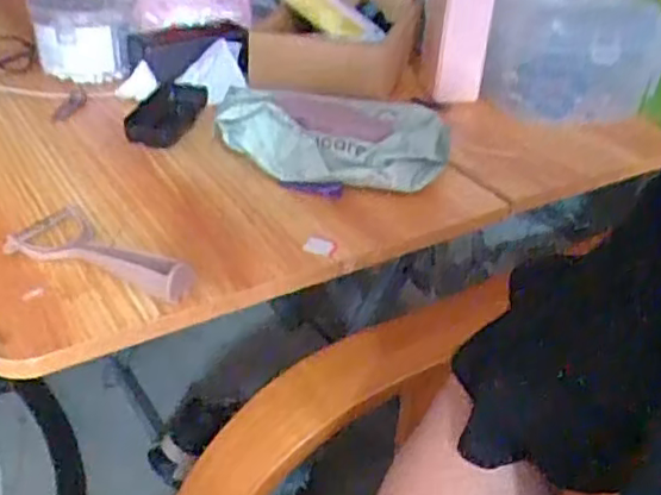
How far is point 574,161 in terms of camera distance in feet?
2.36

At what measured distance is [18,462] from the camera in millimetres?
1097

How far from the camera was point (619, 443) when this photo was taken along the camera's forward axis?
0.39m

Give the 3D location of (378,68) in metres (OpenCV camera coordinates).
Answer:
(0.051, -0.194, 0.818)

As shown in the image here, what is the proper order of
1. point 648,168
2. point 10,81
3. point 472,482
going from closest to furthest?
point 472,482, point 648,168, point 10,81

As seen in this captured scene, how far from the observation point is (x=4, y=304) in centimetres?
49.6

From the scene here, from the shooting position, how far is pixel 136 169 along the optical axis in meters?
0.66

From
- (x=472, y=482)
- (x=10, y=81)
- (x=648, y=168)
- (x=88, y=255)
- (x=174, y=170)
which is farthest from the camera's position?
(x=10, y=81)

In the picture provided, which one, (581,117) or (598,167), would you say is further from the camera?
(581,117)

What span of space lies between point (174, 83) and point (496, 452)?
1.701ft

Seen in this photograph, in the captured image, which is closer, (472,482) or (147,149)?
(472,482)

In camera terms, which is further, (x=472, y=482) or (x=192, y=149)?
(x=192, y=149)

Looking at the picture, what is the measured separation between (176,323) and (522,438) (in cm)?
23.5

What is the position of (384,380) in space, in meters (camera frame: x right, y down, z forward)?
(0.043, 0.107, 0.606)

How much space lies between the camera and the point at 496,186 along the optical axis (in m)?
0.66

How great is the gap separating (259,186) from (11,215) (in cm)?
20.0

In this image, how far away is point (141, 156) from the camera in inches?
26.79

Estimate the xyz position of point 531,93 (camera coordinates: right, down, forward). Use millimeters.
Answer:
(210, -161, 795)

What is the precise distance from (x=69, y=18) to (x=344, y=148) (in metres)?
0.35

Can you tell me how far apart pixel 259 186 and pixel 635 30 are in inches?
16.54

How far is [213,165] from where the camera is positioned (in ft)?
2.15

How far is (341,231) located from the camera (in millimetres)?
585

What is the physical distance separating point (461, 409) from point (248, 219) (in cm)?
27.0
